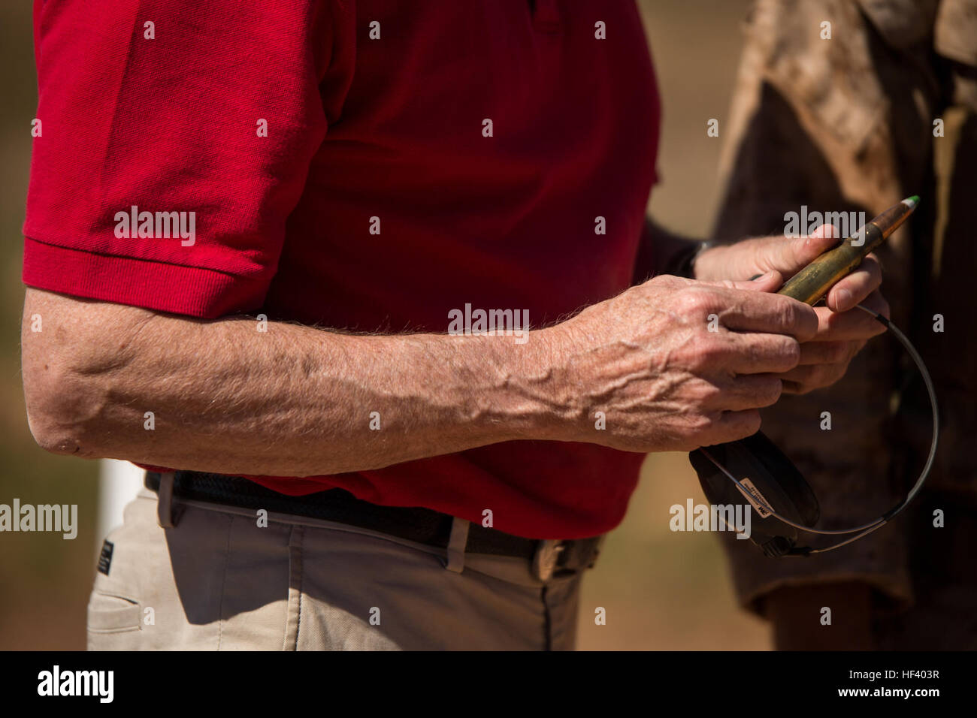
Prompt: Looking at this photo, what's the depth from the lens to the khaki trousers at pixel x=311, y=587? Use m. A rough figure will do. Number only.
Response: 0.74

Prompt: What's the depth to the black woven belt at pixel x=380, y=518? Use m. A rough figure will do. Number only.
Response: 0.75

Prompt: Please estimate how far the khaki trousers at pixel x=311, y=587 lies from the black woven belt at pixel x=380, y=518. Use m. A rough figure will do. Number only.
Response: 0.05

